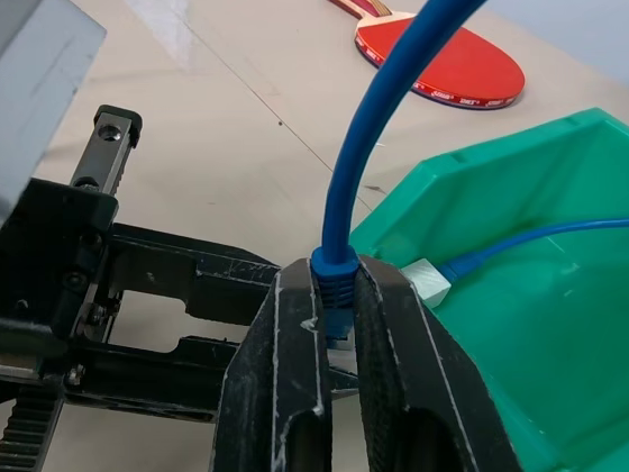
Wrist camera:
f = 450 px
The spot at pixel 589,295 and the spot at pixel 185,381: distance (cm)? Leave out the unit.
22.0
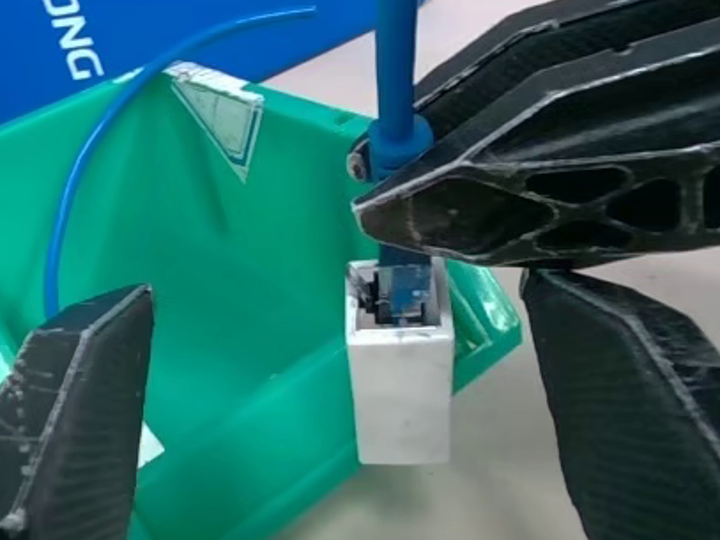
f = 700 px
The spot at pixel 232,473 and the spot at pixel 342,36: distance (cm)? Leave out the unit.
37.4
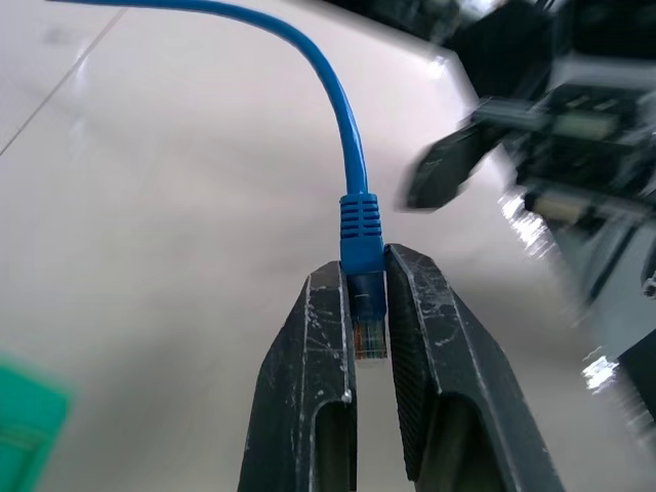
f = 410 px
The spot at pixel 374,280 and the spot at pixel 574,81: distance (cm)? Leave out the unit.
13.1
